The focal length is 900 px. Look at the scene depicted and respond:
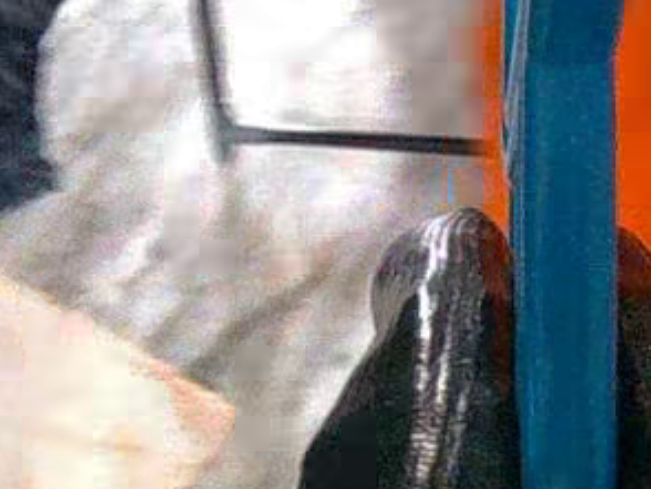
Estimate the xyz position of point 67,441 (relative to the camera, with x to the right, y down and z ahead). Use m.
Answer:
(-0.216, 0.167, 0.803)

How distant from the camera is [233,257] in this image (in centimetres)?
85.3

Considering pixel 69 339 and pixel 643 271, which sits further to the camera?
pixel 69 339

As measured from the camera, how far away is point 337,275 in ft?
2.722

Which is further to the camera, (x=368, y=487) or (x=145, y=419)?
(x=145, y=419)

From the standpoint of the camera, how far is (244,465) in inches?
30.36

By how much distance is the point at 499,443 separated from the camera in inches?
2.43

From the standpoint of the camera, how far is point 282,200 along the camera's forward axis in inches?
34.28

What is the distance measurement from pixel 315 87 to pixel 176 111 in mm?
142

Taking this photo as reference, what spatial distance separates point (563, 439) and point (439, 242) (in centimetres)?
3.0

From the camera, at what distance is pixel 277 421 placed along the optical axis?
0.782 meters

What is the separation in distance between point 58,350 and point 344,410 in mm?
812

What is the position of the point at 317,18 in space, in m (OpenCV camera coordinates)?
(-0.007, -0.238, 0.956)

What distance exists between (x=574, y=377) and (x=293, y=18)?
93.7 cm

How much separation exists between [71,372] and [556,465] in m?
0.811

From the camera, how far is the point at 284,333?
815mm

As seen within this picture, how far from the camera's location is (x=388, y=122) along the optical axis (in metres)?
0.887

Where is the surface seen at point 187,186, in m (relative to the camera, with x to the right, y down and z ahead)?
(-0.131, -0.056, 0.892)

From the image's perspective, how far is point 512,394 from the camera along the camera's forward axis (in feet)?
0.213

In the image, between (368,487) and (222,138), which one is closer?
(368,487)

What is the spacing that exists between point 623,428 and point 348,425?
0.065ft
